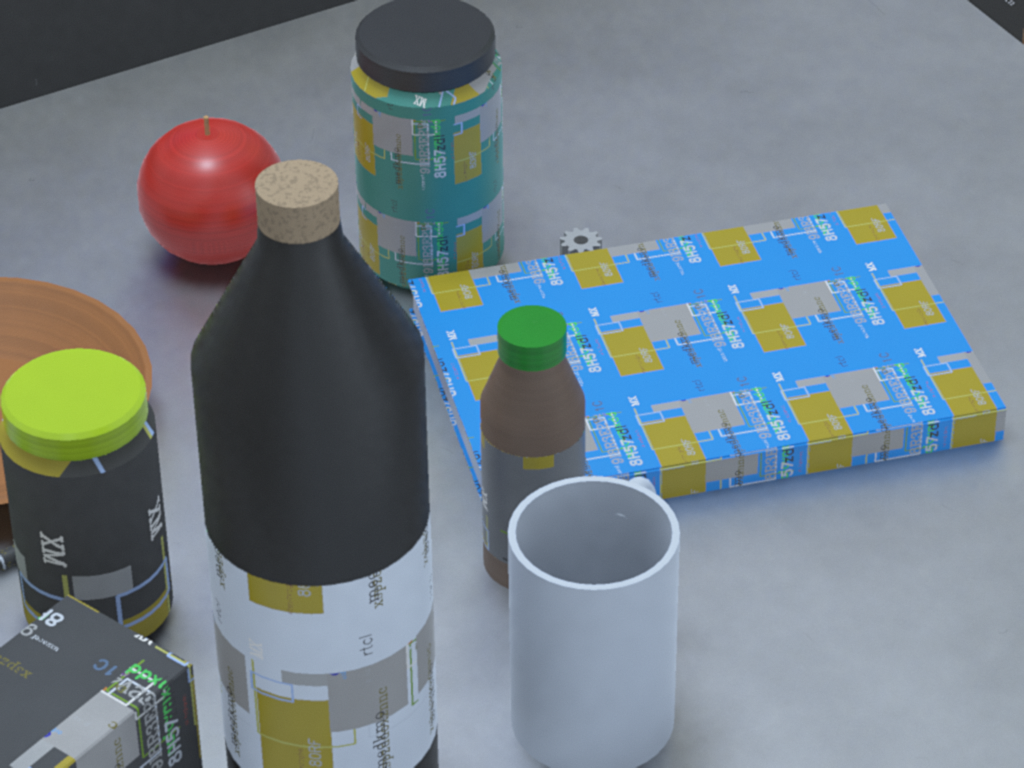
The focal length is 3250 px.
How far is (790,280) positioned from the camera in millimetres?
1608

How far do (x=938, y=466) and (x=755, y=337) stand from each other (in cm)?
11.3

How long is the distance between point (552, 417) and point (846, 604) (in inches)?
6.48

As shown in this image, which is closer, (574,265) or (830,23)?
(574,265)

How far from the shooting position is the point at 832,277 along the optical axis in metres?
1.609

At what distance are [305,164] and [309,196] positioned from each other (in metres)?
0.020

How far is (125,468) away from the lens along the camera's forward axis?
1.370m

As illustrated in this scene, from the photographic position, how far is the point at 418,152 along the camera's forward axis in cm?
157.5

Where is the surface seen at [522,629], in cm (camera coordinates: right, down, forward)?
(0.4, 10.1, 134.0)

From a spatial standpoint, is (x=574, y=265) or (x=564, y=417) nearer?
(x=564, y=417)

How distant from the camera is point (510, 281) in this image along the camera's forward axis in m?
1.609

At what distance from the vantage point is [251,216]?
1618mm

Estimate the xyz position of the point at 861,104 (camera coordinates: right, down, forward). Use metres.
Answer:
(0.189, -0.151, 1.762)

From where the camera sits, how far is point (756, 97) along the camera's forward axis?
1768 millimetres

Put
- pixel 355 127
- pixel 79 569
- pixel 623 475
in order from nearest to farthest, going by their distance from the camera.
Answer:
pixel 79 569
pixel 623 475
pixel 355 127

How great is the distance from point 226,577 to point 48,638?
11.9 centimetres

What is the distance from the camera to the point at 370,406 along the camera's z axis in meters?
1.192
